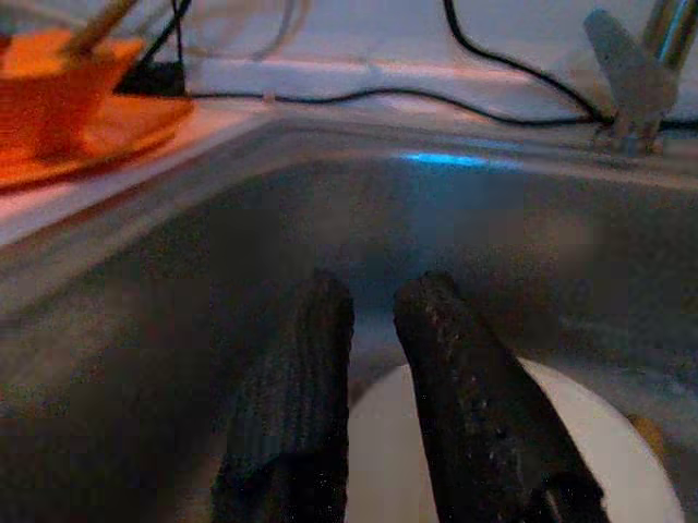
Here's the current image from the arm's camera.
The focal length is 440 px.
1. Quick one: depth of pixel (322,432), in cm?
6.0 cm
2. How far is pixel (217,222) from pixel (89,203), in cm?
6.4 cm
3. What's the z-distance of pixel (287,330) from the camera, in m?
0.075 m
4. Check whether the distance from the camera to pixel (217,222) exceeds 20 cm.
yes
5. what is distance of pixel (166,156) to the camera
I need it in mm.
282 mm
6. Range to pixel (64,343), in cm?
17.1 cm
